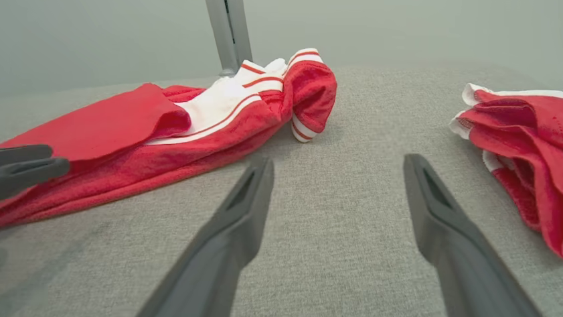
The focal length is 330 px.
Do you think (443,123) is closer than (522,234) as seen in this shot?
No

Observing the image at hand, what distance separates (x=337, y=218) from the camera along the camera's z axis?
0.745ft

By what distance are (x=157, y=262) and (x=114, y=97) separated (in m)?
0.19

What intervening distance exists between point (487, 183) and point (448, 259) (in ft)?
0.67

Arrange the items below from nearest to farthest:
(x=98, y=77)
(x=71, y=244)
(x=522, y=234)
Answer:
(x=522, y=234) → (x=71, y=244) → (x=98, y=77)

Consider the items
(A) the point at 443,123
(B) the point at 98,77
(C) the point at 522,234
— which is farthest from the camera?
(B) the point at 98,77

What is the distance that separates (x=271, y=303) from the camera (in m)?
0.19

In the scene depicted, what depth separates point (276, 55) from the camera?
0.78 meters

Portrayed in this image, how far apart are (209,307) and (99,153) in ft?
0.74

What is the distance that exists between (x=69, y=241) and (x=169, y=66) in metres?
0.61

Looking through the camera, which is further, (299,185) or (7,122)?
(7,122)

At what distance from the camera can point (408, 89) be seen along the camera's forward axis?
0.36 metres

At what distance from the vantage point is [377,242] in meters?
0.21

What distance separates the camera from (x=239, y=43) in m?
0.76

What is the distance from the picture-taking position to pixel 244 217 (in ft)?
0.28

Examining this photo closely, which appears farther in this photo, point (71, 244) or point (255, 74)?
point (255, 74)

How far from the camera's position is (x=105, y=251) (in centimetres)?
22.9

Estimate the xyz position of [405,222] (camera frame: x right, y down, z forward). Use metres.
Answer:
(0.084, 0.043, 0.218)

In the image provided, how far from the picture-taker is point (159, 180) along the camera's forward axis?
26.4 cm

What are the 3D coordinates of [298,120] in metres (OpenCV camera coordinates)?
(0.015, -0.032, 0.284)

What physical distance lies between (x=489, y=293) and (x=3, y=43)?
3.136 ft

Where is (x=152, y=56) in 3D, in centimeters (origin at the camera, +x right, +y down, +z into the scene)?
(-28.7, -22.8, 76.3)

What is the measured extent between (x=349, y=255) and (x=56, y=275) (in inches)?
7.08
